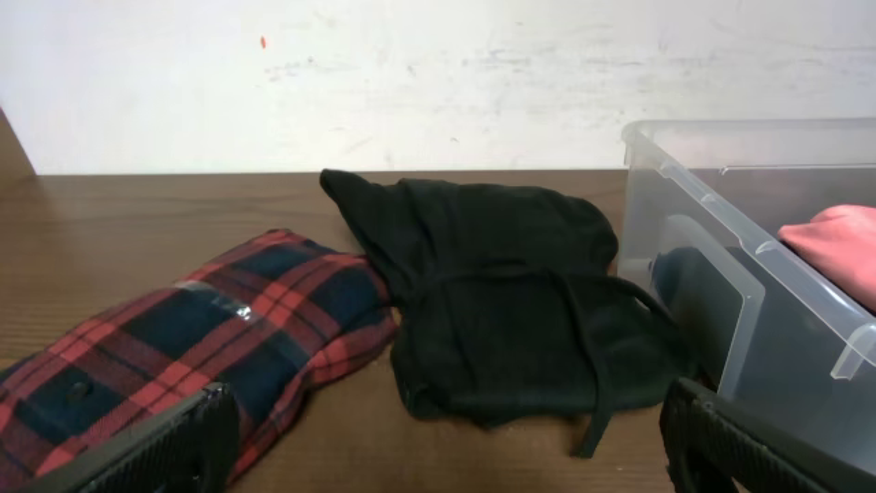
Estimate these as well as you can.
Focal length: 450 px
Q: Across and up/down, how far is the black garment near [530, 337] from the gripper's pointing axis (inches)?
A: right by 2 / down by 4
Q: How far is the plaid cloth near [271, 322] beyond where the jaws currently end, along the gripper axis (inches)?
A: 6
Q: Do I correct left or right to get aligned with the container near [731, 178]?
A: right
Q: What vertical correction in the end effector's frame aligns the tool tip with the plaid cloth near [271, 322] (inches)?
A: down by 4
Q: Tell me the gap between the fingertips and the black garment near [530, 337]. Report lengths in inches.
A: 7
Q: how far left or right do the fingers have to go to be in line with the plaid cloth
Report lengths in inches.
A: left by 4
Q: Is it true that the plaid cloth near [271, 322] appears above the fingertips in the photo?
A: yes
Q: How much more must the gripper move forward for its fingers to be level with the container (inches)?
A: 12
